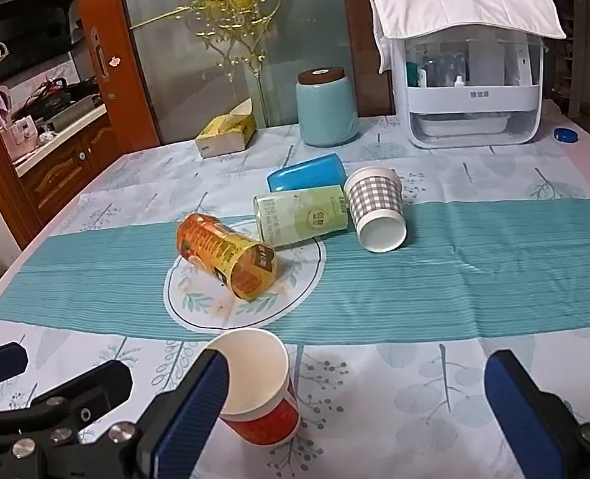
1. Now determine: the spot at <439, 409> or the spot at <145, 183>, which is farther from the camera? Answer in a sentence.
I think the spot at <145, 183>.
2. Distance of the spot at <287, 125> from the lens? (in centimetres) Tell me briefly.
Roughly 85.3 cm from the viewpoint.
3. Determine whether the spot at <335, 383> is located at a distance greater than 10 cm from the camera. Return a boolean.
True
